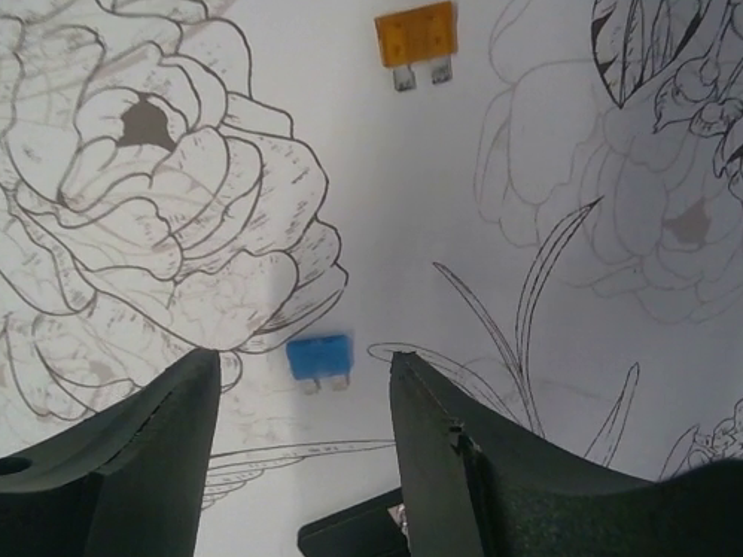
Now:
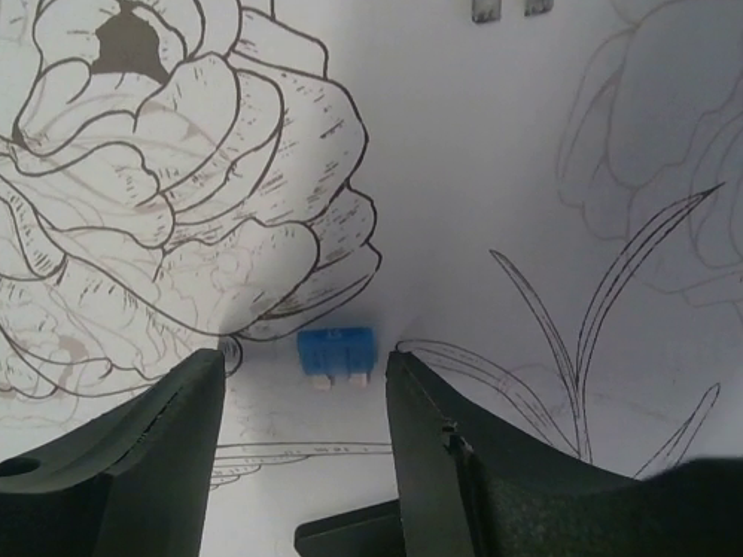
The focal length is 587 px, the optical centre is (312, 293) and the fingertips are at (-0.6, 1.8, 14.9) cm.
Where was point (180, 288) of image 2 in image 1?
[189, 312]
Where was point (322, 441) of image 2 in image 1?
[314, 442]
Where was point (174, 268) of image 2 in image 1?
[184, 296]
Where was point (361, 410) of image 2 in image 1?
[345, 410]
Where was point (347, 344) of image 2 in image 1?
[327, 350]
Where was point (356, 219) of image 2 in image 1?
[325, 245]
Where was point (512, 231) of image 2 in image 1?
[449, 246]
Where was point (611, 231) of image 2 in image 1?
[525, 240]
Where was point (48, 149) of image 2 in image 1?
[83, 206]
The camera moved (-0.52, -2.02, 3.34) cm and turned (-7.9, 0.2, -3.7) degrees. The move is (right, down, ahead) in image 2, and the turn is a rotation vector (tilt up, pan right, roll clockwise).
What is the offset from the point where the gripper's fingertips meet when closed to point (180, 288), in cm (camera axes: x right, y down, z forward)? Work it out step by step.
In image 1: (189, 312)
Lens distortion: small
Corrected for the turn = (189, 312) rotated by (7.9, -0.2, 3.7) degrees = (188, 223)
Parallax in y = 223 - 288 = -65 px
Pixels from centre = 223 - 293 = -70 px
Depth = (focal length * move down - pixels from centre * move ahead) / parallax = (587 * (-2.02) - (-70) * 3.34) / (-65) = (-1185.74 - (-233.8)) / (-65) = -951.94 / (-65) = 14.6 cm
Right of the camera = (x - centre x) * depth / focal length = (180 - 312) * 14.6 / 587 = -3.3 cm
Down from the camera = (y - centre y) * depth / focal length = (288 - 293) * 14.6 / 587 = -0.1 cm
From the fingertips = (right, down, depth) - fingertips = (-3.3, -0.1, 14.6) - (-0.6, 1.8, 14.9) = (-2.7, -1.9, -0.3) cm
Would the fingertips close on that exact spot? maybe
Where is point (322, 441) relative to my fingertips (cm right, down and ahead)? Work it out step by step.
In image 1: (314, 442)
Lens distortion: small
Corrected for the turn = (314, 442) rotated by (7.9, -0.2, 3.7) degrees = (305, 358)
Parallax in y = 358 - 441 = -83 px
Pixels from centre = 358 - 293 = 65 px
Depth = (focal length * move down - pixels from centre * move ahead) / parallax = (587 * (-2.02) - 65 * 3.34) / (-83) = (-1185.74 - 217.1) / (-83) = -1402.84 / (-83) = 16.9 cm
Right of the camera = (x - centre x) * depth / focal length = (322 - 312) * 16.9 / 587 = 0.3 cm
Down from the camera = (y - centre y) * depth / focal length = (441 - 293) * 16.9 / 587 = 4.3 cm
From the fingertips = (right, down, depth) - fingertips = (0.3, 4.3, 16.9) - (-0.6, 1.8, 14.9) = (0.9, 2.5, 2.0) cm
Would the fingertips close on that exact spot? no
